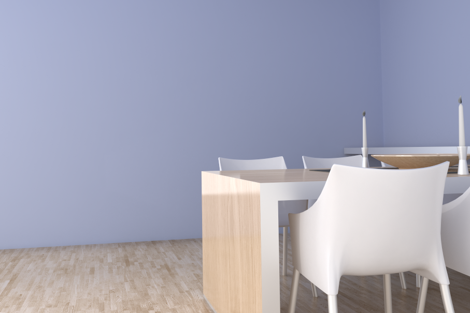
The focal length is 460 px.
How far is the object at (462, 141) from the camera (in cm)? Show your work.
Opposite edges: (461, 96), (461, 174)
True span: about 34.3 cm
Span in the image = 174 - 96 = 78 px
Depth = focal length * true span / span in the image = 460 * 34.3 / 78 = 202.3 cm
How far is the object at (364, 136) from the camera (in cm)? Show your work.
Opposite edges: (364, 111), (365, 167)
True span: about 33.9 cm
Span in the image = sqrt((365 - 364)^2 + (167 - 111)^2) = 56 px
Depth = focal length * true span / span in the image = 460 * 33.9 / 56 = 278.5 cm
